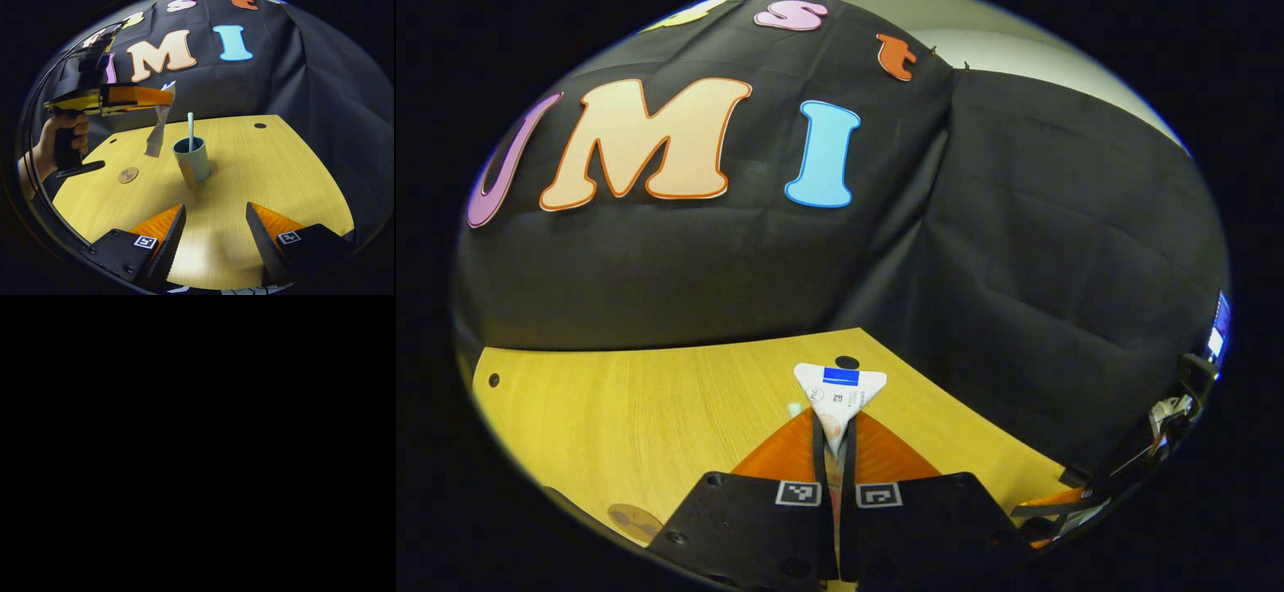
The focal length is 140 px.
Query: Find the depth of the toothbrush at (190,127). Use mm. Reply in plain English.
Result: The picture puts the toothbrush at (190,127) at a depth of 302 millimetres.
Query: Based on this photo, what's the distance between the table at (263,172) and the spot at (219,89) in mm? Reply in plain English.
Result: A straight line from the table at (263,172) to the spot at (219,89) would be 480 millimetres long.
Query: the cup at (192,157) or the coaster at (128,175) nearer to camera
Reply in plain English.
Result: Of the cup at (192,157) and the coaster at (128,175), the camera is closer to the cup.
